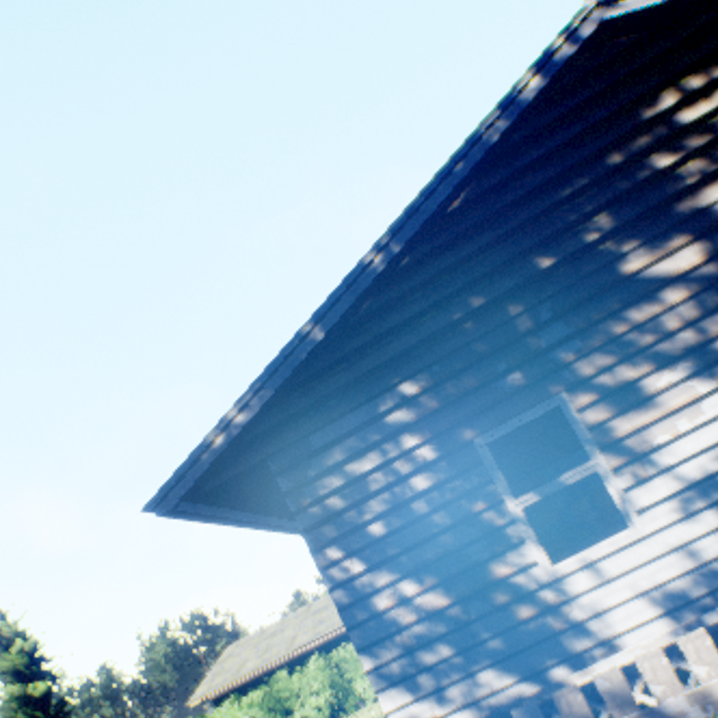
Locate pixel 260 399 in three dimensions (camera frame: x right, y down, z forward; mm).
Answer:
(-1034, 459, 7317)

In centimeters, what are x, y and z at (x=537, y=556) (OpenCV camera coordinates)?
(177, 197, 659)

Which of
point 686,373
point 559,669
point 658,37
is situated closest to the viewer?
point 559,669

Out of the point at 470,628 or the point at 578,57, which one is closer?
the point at 470,628

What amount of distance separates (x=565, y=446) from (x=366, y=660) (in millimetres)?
9317

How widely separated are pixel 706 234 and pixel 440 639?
478cm

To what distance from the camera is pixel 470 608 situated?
261 inches

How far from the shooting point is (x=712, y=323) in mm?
6850

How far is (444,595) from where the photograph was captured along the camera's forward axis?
6.72 m

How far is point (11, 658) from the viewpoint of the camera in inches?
1312

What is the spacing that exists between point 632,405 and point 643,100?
10.4 feet

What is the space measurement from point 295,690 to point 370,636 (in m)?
24.0

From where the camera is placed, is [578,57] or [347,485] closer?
[347,485]

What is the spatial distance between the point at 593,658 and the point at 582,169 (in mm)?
4963

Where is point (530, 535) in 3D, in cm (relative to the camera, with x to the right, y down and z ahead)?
(172, 178, 672)

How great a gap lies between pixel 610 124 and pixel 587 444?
3353mm

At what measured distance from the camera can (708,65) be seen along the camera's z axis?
7627 millimetres

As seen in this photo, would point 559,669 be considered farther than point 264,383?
No

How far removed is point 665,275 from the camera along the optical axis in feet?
23.3

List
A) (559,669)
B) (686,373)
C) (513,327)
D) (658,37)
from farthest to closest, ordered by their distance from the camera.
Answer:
(658,37) → (513,327) → (686,373) → (559,669)

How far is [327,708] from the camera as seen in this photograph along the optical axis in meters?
27.0

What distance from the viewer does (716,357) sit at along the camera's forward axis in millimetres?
6742

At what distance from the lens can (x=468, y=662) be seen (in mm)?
6467
